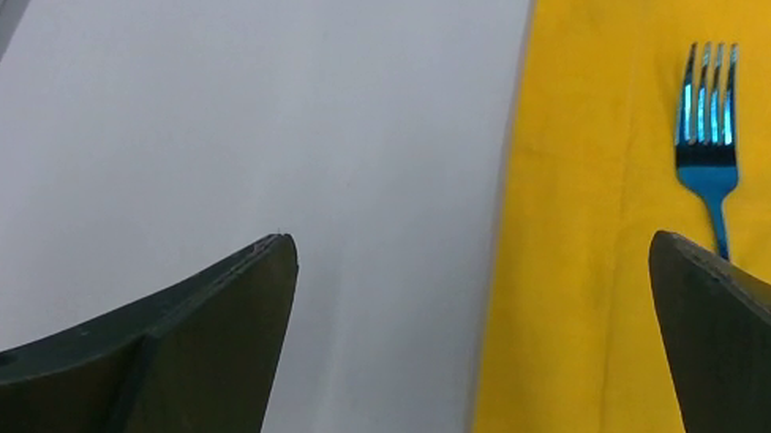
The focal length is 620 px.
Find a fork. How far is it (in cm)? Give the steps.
Pixel: (708, 124)
Edge pixels: (675, 149), (735, 149)
Span in pixels = 735 - 675 = 60 px
True span ≈ 2.3 cm
Distance from the camera = focal length · true span / span in pixels = 620 · 2.3 / 60 = 23.8 cm
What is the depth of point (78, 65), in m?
0.256
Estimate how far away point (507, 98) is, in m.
0.248
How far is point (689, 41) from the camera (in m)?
0.256
